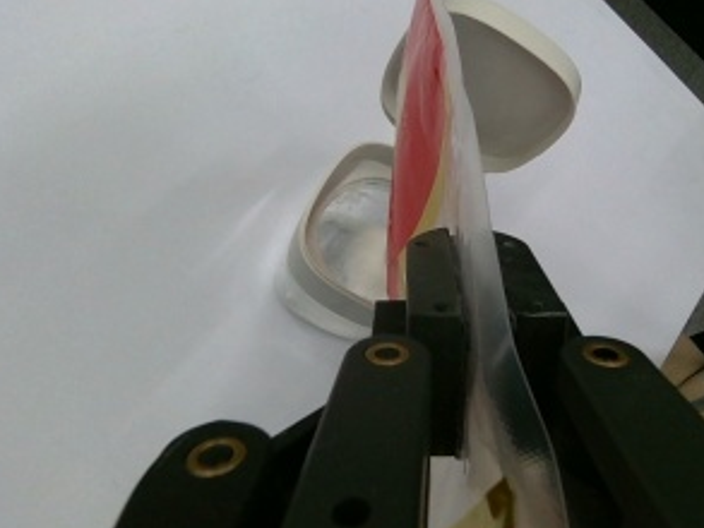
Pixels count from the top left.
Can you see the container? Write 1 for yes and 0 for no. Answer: 1
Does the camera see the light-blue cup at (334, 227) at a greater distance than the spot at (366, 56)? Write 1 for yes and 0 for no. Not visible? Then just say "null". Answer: null
